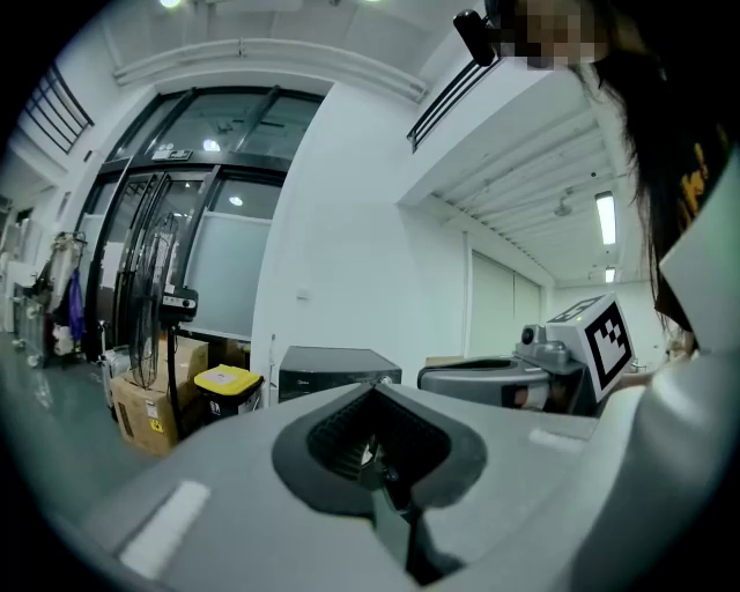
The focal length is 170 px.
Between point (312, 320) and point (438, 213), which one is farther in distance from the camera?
point (438, 213)

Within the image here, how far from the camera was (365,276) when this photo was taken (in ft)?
5.229

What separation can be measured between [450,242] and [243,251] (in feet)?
7.746

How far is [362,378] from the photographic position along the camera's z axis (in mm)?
749

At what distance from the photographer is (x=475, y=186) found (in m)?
1.566

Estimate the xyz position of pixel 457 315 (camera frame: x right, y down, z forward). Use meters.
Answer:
(1.043, 0.192, 2.014)

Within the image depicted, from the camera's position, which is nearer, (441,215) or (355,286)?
(355,286)

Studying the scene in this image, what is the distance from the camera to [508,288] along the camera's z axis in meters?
2.793

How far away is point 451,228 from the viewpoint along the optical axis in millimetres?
2073

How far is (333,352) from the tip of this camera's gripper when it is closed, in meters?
1.051

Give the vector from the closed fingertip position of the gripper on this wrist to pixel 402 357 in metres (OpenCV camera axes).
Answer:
(0.301, 0.536, 1.584)

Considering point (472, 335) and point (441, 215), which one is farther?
point (472, 335)

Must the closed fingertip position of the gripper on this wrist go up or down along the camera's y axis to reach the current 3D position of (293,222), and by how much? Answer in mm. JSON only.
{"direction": "up", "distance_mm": 724}

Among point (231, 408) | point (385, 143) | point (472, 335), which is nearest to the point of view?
point (231, 408)

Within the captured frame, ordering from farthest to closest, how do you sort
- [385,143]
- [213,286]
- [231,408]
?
[385,143] → [213,286] → [231,408]

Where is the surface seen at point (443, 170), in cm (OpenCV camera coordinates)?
(61.2, -111.4, 124.1)

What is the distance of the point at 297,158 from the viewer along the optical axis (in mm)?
1383

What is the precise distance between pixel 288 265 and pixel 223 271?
780 mm

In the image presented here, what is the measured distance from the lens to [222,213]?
1395mm

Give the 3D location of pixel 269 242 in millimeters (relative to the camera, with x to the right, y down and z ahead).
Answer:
(-844, -474, 1282)

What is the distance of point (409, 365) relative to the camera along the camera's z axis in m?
1.722

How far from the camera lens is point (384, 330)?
5.364 ft

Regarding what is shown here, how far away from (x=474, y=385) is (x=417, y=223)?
203.0 cm

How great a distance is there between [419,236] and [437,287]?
0.612m

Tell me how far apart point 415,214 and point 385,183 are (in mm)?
491

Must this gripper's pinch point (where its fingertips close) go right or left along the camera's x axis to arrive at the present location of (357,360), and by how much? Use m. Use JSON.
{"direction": "left", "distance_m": 0.089}

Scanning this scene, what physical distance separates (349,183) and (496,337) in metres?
3.117
